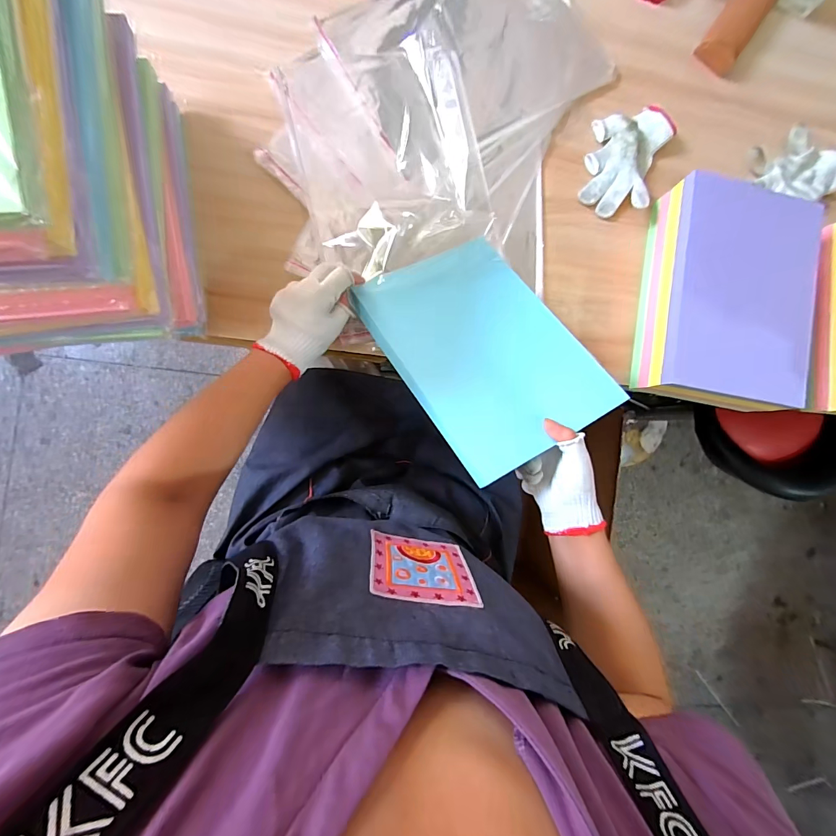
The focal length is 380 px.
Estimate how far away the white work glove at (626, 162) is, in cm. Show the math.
Opposite edges: (611, 115), (611, 218)
True size ≈ 15.6 cm
Size in the image = 218 − 115 = 103 px
Depth = focal length × true size ÷ size in the image = 380 × 15.6 ÷ 103 = 57.6 cm
